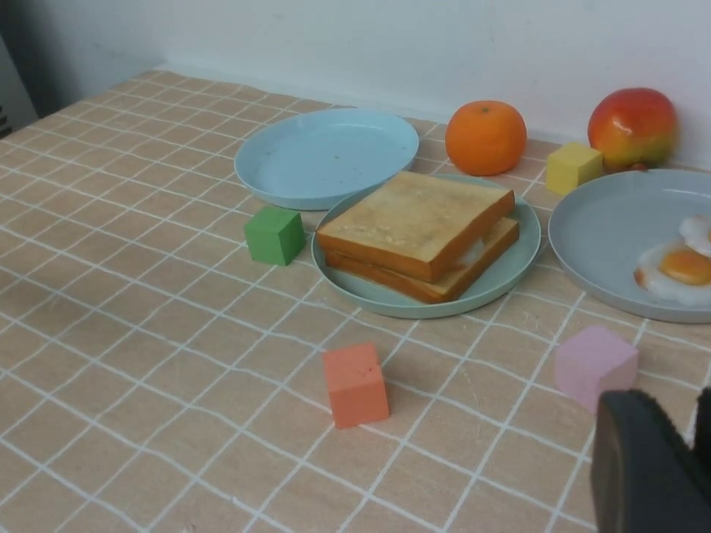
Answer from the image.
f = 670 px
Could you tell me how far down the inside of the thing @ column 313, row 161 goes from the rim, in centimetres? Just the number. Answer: 1.5
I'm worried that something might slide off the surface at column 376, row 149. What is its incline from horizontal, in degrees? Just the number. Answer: 2
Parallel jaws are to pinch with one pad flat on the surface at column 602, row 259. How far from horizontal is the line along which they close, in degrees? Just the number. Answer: 89
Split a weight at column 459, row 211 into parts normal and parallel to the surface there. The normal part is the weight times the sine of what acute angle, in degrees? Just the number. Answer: 86
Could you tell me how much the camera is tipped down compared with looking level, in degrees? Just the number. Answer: 37
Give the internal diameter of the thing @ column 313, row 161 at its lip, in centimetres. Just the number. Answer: 16.6
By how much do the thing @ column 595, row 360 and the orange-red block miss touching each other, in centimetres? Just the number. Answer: 10.7
